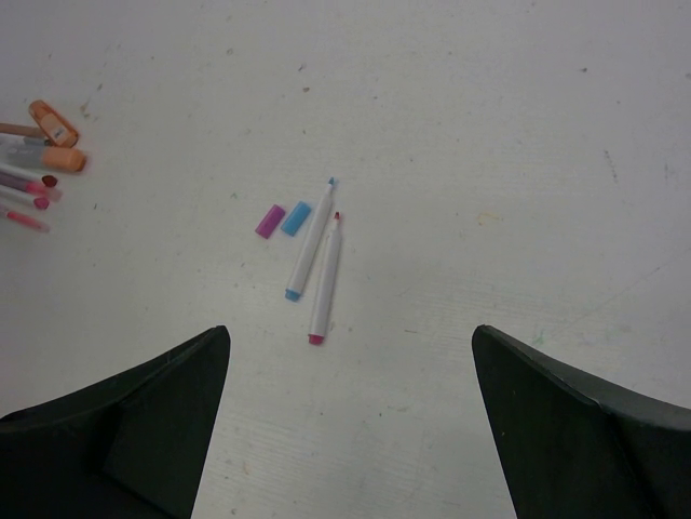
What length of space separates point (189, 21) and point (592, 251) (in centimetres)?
47.9

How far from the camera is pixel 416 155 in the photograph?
36.7 centimetres

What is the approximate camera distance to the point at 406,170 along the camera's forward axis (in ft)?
1.20

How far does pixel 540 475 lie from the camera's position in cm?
9.7

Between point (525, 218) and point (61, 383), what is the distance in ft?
1.43

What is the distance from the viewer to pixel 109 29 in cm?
50.2

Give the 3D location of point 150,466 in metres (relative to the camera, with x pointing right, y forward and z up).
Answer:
(-0.044, 0.092, -0.044)

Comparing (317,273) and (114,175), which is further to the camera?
(114,175)

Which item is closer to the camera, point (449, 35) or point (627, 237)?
point (627, 237)

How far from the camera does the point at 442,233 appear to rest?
1.128 feet

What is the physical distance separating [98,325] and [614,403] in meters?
0.43

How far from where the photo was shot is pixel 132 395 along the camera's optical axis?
8.7 cm

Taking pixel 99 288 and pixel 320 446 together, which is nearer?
pixel 320 446

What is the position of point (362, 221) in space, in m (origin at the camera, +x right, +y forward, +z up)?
(0.007, 0.362, 0.038)

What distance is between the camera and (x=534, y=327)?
12.18 inches

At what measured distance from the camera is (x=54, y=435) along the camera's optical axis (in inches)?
2.49

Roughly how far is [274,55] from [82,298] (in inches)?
12.13
